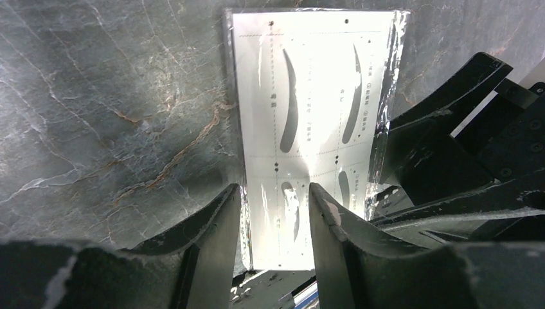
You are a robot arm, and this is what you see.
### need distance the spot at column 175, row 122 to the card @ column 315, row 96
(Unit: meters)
0.069 meters or so.

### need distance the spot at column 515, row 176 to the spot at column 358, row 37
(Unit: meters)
0.113 meters or so.

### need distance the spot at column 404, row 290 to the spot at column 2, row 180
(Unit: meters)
0.127 meters or so.

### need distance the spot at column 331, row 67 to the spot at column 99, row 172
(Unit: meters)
0.114 meters or so.

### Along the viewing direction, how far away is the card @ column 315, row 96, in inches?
5.5 inches from the camera.

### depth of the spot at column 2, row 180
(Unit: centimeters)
Depth: 9.5 centimeters.

